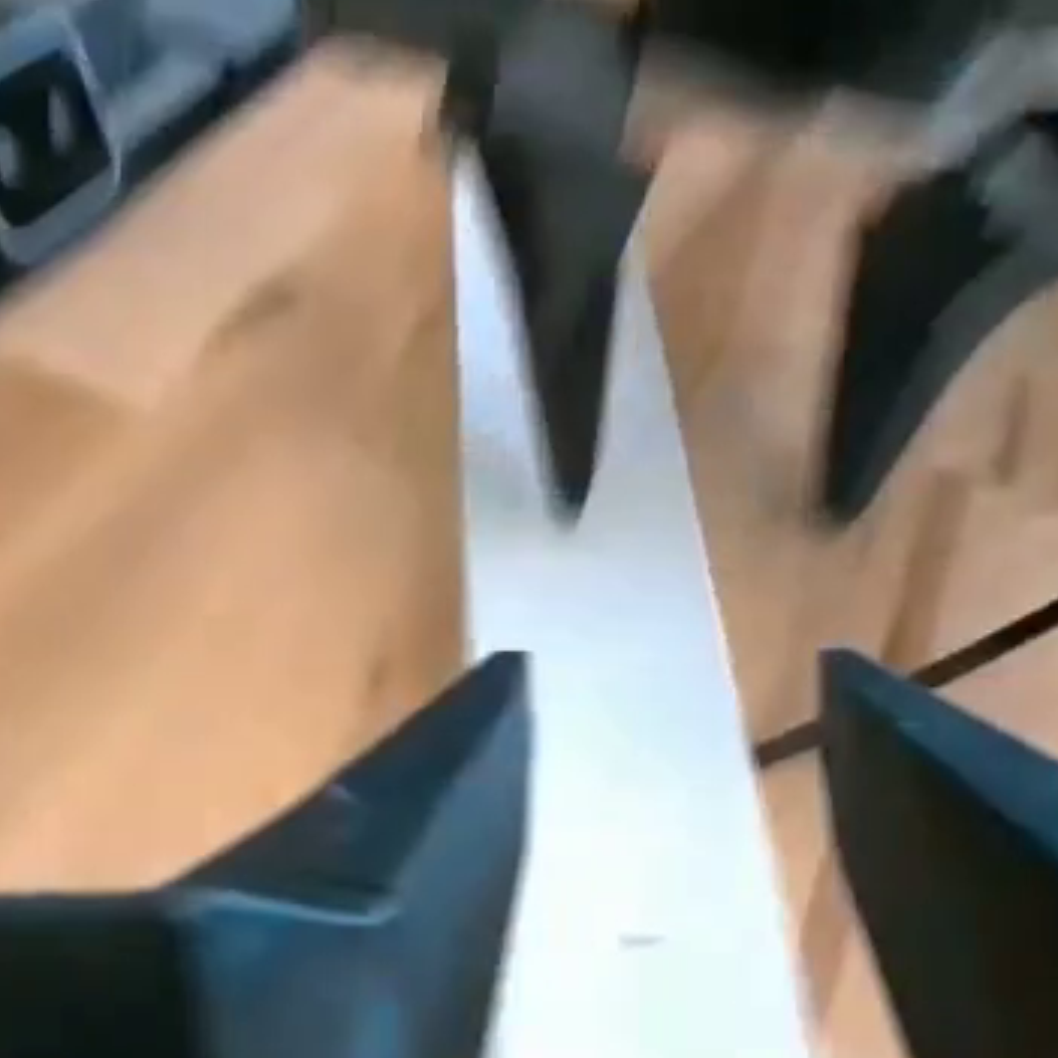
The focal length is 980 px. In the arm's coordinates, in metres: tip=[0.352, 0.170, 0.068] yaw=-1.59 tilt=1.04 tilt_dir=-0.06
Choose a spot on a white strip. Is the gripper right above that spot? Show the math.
White strip: pixel (646, 966)
Spot straight below the gripper: (621, 910)
Error right in the picture: about 0.004 m
Error up in the picture: about -0.009 m
Picture right, in the arm's axes = (cos(yaw), sin(yaw)) = (cos(-1.59), sin(-1.59)) = (-0.019, -1.000)
Picture up, in the arm's axes = (-sin(yaw), cos(yaw)) = (1.000, -0.019)
Move = error right * picture right + error up * picture up = 0.004 * (-0.019, -1.000) + (-0.009) * (1.000, -0.019) = (-0.009, -0.004) m
New position = tip + move = (0.352, 0.170) + (-0.009, -0.004) = (0.343, 0.166) m
Distance to move = sqrt((-0.009)^2 + (-0.004)^2) = 0.010 m
Lined up (within 0.02 m)? 0.010 < 0.02, so yes
